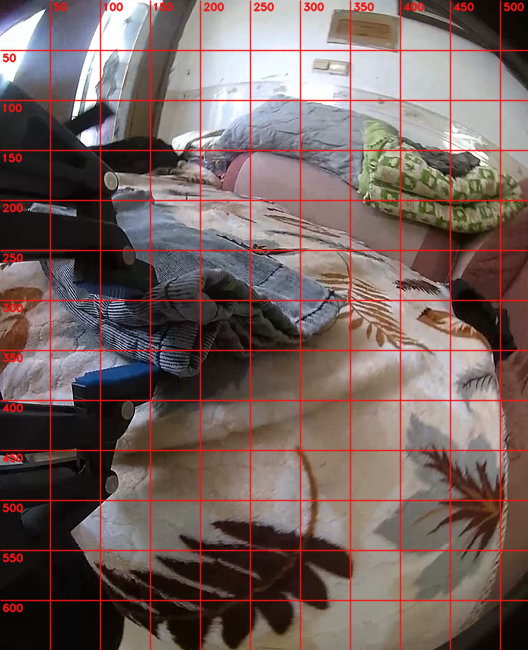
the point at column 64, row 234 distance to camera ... 4.7 cm.
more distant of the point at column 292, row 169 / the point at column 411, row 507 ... The point at column 292, row 169.
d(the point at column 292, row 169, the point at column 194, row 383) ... 75.2 cm.
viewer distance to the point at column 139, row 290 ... 8.7 cm.
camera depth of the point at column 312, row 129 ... 55.0 cm.
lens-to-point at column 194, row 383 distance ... 11.9 cm.
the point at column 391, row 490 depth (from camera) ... 8.3 cm.
